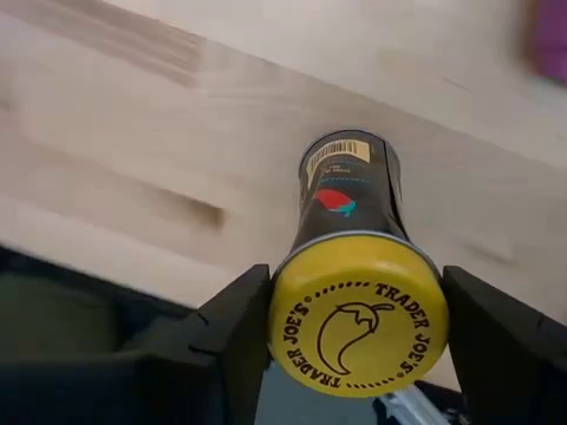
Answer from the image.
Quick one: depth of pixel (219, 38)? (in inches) 7.8 inches
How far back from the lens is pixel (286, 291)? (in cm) 9.4 centimeters
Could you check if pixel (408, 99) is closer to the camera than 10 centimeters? No
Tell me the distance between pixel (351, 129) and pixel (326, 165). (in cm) 6.4 centimeters
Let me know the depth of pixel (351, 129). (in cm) 20.7 centimeters
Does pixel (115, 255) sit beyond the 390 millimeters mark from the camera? No
